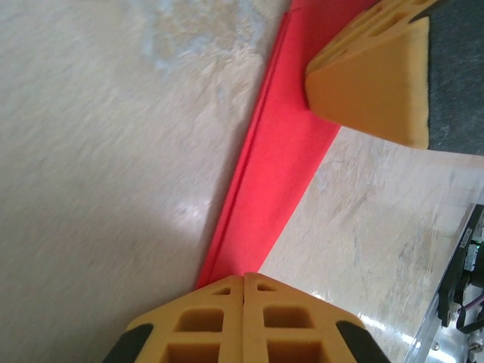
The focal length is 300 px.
<question>For alignment with the red paper at (288,141), would you move the gripper left or right?</question>
<answer>Right.</answer>
<question>Which direction along the image's vertical axis must the gripper shift to point at the red paper at (288,141)?</question>
<answer>Up.</answer>
<question>How far must the jaws travel forward to reach the level of the red paper at (288,141), in centimetres?</question>
<answer>2.7 centimetres.</answer>
